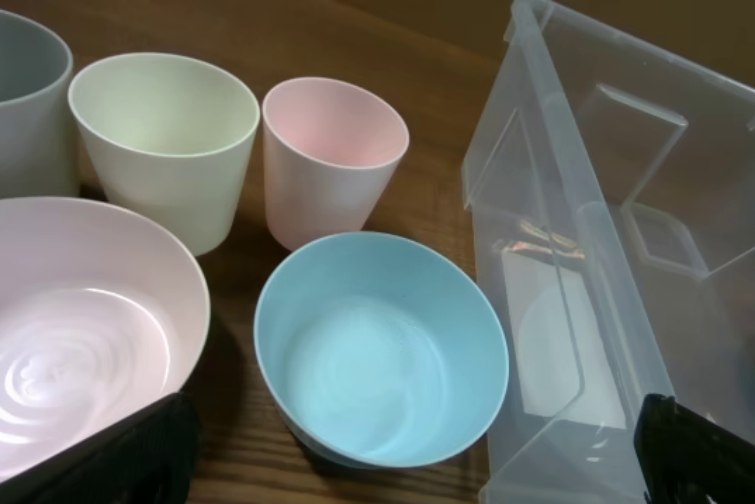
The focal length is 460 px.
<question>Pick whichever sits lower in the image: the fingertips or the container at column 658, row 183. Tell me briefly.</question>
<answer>In the image, the fingertips appear lower than the container at column 658, row 183.</answer>
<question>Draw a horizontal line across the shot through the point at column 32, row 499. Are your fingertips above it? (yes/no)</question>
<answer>Yes.</answer>
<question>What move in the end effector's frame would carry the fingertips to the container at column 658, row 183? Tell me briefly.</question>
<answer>The gripper should go 0.223m right, 0.056m down and 0.342m forward.</answer>
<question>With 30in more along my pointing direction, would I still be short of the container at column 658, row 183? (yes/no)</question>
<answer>no</answer>
